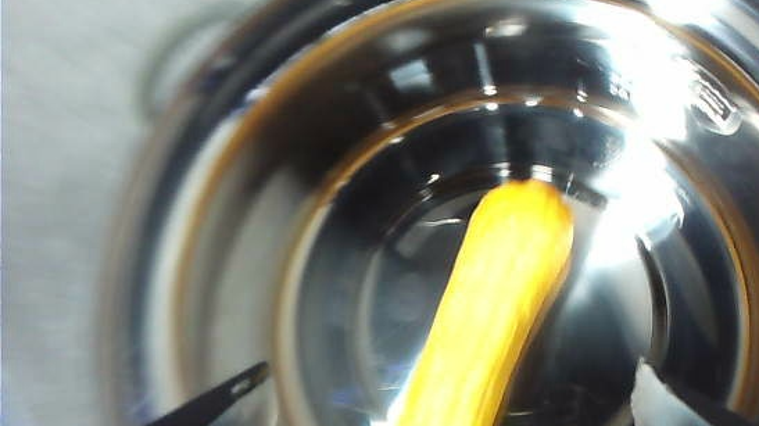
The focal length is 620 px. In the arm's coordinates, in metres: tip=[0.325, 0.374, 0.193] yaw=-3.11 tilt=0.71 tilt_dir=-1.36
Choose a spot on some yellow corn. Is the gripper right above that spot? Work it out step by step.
Yellow corn: pixel (479, 343)
Spot straight below the gripper: (488, 412)
Gap right in the picture ≈ -0.002 m
Gap up in the picture ≈ 0.023 m
Picture right, in the arm's axes = (cos(yaw), sin(yaw)) = (cos(-3.11), sin(-3.11)) = (-1.000, -0.032)
Picture up, in the arm's axes = (-sin(yaw), cos(yaw)) = (0.032, -1.000)
Move = gap right × picture right + gap up × picture up = -0.002 × (-1.000, -0.032) + 0.023 × (0.032, -1.000) = (0.003, -0.023) m
Target = tip + move = (0.325, 0.374) + (0.003, -0.023) = (0.328, 0.351) m
Distance to move = √(0.003² + (-0.023)²) = 0.023 m
Lined up (within 0.02 m)? 0.023 ≥ 0.02, so no
